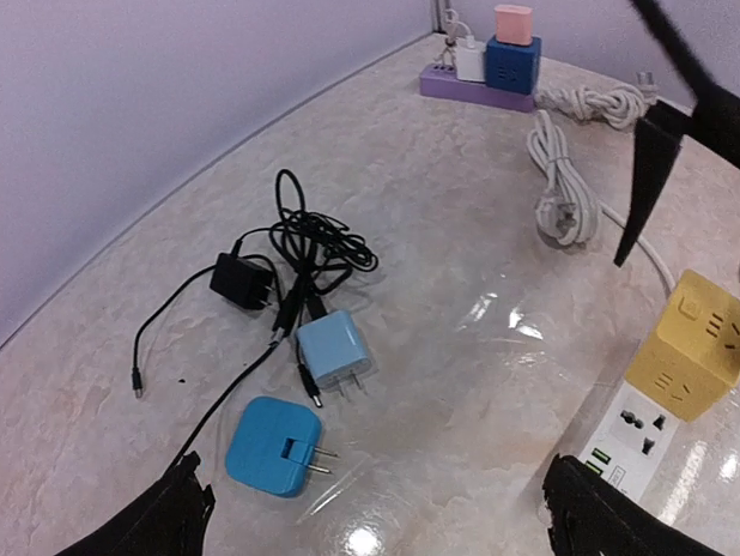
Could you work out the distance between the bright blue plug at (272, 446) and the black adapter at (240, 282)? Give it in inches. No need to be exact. 6 inches
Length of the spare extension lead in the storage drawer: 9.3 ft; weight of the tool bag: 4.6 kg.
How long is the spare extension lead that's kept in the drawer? The spare extension lead is 9.3 ft long.
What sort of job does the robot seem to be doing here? Handling or sorting plugs and power strips
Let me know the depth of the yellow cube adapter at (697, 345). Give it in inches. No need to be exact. 7 inches
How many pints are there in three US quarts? Six pints
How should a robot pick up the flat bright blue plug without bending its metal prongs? Grip the plastic body, avoiding the prongs
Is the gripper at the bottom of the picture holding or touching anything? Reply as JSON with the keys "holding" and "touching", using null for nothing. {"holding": null, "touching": null}
